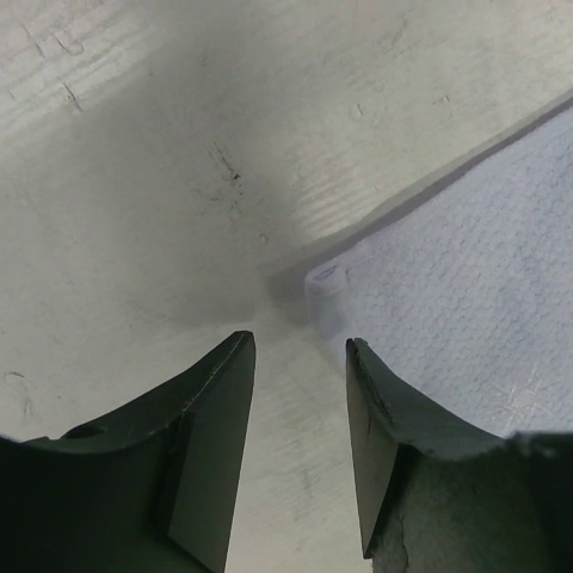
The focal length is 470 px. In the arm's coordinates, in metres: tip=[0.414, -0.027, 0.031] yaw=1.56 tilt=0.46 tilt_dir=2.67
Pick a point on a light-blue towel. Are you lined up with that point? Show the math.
Light-blue towel: at (529, 297)
Spot straight below the gripper: (291, 322)
Error right in the image ≈ 0.094 m
Error up in the image ≈ -0.001 m
Image right, in the arm's axes = (cos(yaw), sin(yaw)) = (cos(1.56), sin(1.56)) = (0.011, 1.000)
Image up, in the arm's axes = (-sin(yaw), cos(yaw)) = (-1.000, 0.011)
Move = error right · image right + error up · image up = 0.094 · (0.011, 1.000) + (-0.001) · (-1.000, 0.011) = (0.002, 0.094) m
Target = tip + move = (0.414, -0.027) + (0.002, 0.094) = (0.416, 0.067) m
Length of the move = √(0.002² + 0.094²) = 0.094 m
Lined up (within 0.02 m)? 0.094 ≥ 0.02, so no
